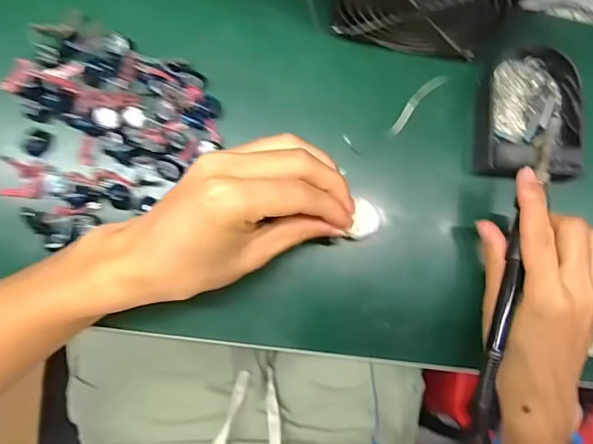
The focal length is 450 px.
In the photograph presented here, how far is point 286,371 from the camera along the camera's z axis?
575 mm

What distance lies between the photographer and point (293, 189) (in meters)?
0.246

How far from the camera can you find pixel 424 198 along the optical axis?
0.334 metres

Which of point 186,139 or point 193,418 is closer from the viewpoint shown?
point 186,139

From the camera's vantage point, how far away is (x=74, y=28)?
13.61 inches

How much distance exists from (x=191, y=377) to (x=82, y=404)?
0.448ft

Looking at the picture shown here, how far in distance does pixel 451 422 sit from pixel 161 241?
0.541 meters

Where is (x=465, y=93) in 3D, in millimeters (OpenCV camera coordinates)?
(134, -102, 338)

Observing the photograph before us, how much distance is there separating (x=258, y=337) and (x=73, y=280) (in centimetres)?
12.6

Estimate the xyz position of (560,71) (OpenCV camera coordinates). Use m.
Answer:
(0.207, -0.119, 0.324)

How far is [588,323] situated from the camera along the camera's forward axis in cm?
26.2

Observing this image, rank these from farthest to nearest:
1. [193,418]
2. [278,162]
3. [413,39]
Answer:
[193,418] > [413,39] > [278,162]

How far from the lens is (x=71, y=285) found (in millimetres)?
271

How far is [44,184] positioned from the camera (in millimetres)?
332

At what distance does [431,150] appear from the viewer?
0.332 metres

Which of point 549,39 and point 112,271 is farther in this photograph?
point 549,39

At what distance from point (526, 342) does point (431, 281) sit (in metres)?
0.081

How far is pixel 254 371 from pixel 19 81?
383 millimetres

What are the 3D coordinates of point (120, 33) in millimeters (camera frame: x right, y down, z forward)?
(-124, -136, 343)

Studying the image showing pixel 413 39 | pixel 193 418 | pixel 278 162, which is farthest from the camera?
pixel 193 418

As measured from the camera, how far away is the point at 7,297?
0.929ft

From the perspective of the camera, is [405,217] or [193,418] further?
[193,418]

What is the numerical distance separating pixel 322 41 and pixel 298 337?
0.222m
